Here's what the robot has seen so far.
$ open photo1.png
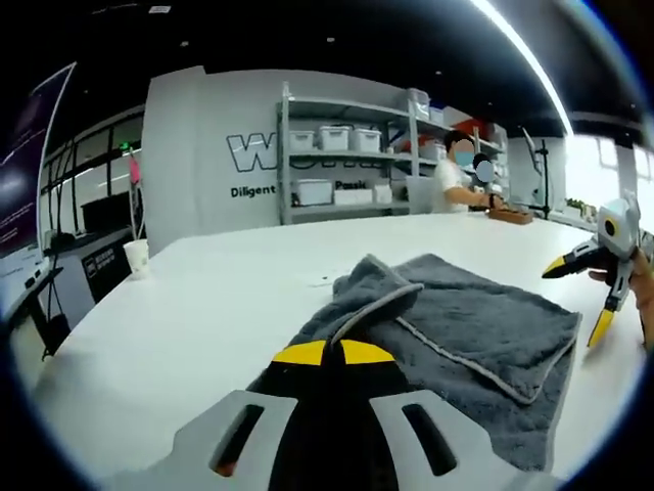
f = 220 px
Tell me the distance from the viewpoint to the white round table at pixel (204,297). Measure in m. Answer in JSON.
{"estimate_m": 0.31}
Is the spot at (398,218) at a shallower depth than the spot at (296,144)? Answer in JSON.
{"estimate": true}
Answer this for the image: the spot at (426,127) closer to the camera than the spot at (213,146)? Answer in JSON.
{"estimate": false}
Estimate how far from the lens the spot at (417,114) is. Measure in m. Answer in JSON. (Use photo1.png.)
{"estimate_m": 2.32}
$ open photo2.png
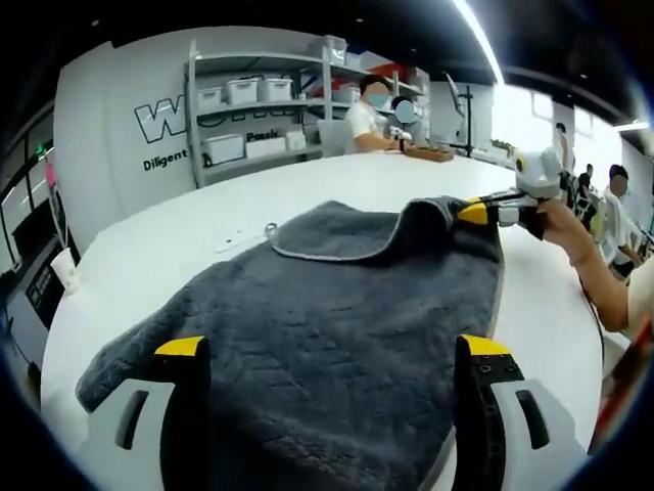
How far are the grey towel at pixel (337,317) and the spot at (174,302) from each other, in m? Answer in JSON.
{"estimate_m": 0.17}
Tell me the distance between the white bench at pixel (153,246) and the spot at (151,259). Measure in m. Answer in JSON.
{"estimate_m": 0.07}
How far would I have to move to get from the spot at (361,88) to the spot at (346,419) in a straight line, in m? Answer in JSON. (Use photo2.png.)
{"estimate_m": 1.92}
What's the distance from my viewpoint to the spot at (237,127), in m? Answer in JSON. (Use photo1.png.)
{"estimate_m": 2.13}
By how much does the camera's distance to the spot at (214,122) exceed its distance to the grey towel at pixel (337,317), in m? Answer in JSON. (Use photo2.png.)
{"estimate_m": 1.75}
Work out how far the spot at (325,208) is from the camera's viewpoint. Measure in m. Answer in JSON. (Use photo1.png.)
{"estimate_m": 2.20}
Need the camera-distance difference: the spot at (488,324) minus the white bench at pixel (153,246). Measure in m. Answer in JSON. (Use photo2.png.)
{"estimate_m": -0.19}
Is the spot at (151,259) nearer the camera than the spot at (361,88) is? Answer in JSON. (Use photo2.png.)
{"estimate": true}
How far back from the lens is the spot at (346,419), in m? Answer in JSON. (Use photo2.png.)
{"estimate_m": 0.11}
